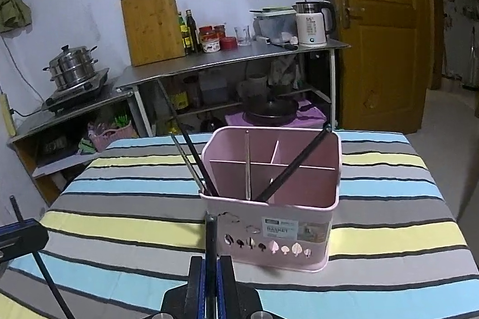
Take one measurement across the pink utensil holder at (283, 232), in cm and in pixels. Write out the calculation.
True size ≈ 16.8 cm
Opposite edges: (264, 265), (273, 128)
Size in the image = √((273 − 264)² + (265 − 128)²) = 137 px
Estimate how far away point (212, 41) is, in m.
1.37
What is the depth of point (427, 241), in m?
0.28
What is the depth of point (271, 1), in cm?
135.0
